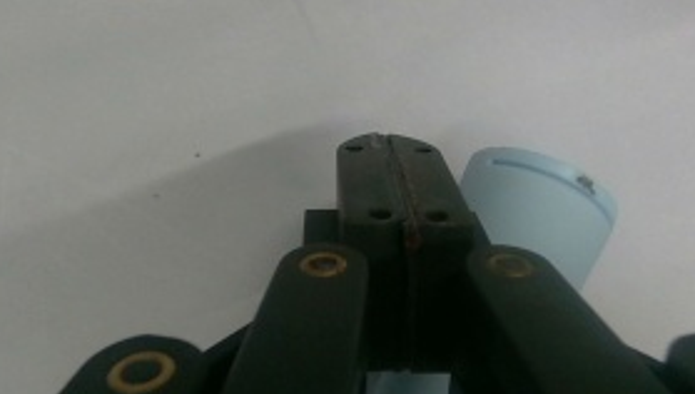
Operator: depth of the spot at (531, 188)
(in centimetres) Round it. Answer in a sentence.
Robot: From the lens, the spot at (531, 188) is about 9 cm away.
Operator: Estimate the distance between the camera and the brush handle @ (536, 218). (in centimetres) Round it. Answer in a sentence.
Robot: Along the camera's viewing axis, the brush handle @ (536, 218) is 9 cm out.
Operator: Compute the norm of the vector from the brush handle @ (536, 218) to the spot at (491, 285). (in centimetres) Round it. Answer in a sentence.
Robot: A string stretched from the brush handle @ (536, 218) to the spot at (491, 285) would measure 3 cm.
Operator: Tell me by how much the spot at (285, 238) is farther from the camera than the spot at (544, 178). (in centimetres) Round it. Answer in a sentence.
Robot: The range offset of the spot at (285, 238) beyond the spot at (544, 178) is 2 cm.
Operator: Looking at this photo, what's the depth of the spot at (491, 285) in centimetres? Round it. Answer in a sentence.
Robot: The camera sees the spot at (491, 285) at a depth of 7 cm.
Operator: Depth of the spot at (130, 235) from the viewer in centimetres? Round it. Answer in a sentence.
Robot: Seen from the camera, the spot at (130, 235) lies at a depth of 11 cm.
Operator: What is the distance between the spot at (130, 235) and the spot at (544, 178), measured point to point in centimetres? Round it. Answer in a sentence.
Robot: From the spot at (130, 235) to the spot at (544, 178) it is 8 cm.
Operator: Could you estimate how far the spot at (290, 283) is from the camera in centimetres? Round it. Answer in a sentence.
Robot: From the lens, the spot at (290, 283) is about 7 cm away.
